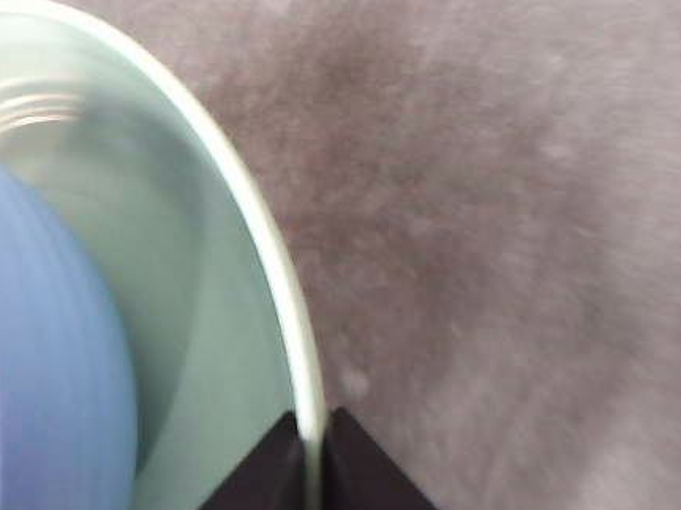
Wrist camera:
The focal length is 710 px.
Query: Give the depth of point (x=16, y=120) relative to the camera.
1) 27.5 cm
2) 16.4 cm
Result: 2) 16.4 cm
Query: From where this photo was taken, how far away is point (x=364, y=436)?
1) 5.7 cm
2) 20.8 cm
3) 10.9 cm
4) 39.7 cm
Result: 3) 10.9 cm
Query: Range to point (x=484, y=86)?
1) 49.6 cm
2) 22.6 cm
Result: 2) 22.6 cm
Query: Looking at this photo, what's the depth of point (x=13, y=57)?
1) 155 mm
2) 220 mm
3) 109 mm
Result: 1) 155 mm
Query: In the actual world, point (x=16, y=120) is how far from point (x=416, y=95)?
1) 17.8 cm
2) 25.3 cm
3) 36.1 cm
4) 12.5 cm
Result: 4) 12.5 cm
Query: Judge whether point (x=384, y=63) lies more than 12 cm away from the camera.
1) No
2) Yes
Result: 2) Yes
